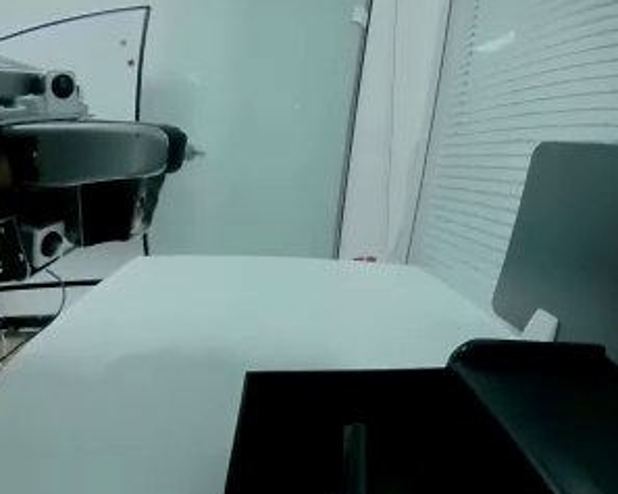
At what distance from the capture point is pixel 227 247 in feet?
5.28

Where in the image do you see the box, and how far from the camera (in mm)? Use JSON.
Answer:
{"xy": [421, 440], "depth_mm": 158}

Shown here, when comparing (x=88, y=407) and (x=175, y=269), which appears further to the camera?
(x=175, y=269)

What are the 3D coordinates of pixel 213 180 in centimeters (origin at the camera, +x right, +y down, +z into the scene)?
(-44.9, -32.4, 155.0)

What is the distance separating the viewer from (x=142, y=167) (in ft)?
0.52

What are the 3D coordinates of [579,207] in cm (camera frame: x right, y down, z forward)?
(27.8, -6.3, 27.4)

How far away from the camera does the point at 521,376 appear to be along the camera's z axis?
14.2 centimetres

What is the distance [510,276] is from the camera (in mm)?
365

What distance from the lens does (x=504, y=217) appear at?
0.45m

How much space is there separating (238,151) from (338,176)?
47.9cm

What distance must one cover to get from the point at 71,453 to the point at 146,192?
0.17 m

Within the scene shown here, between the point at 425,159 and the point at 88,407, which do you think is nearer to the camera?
the point at 88,407

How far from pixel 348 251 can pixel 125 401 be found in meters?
1.51

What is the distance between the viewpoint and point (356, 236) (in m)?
1.66

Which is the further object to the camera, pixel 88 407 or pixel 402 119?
pixel 402 119

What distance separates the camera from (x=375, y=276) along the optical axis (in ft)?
1.85

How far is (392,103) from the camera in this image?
5.075ft

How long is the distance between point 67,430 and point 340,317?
0.958ft
